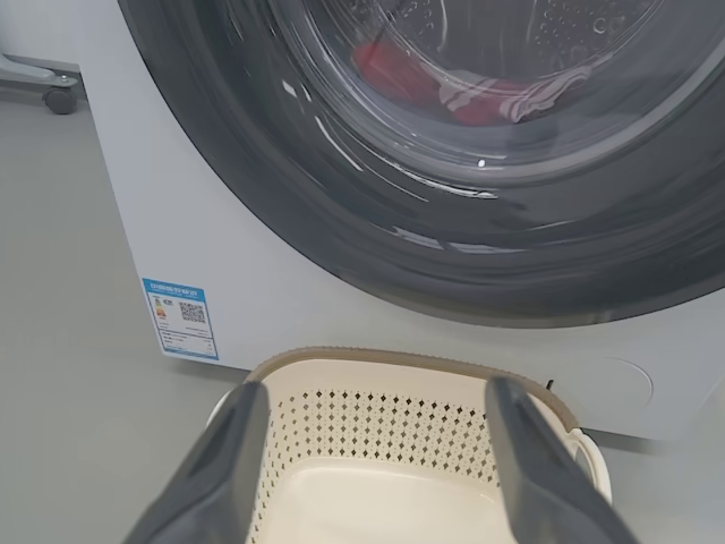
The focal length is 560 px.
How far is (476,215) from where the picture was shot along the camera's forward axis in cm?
40.6

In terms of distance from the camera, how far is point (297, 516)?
503 mm

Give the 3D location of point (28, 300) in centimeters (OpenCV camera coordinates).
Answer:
(-42.9, 3.8, 71.6)

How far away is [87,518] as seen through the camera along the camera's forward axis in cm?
49.1

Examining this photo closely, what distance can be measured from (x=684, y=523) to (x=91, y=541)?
0.573 meters

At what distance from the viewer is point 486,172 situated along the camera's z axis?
418 mm

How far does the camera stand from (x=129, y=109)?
1.491 feet

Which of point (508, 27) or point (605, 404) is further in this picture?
point (605, 404)

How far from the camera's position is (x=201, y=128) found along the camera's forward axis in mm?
412

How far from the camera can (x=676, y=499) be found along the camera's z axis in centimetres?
54.8

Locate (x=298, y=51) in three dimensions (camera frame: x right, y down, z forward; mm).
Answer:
(-44, -152, 407)

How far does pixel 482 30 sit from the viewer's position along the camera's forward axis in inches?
17.38

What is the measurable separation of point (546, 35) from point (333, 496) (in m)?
0.436

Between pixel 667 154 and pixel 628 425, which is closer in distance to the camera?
pixel 667 154

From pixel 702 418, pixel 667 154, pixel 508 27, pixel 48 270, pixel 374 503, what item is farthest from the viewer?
pixel 48 270

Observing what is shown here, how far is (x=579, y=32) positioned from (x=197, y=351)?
18.48 inches

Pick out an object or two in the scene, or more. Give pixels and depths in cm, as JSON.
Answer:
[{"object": "machine", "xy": [177, 240], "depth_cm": 52.2}]

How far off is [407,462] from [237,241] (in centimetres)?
27.1
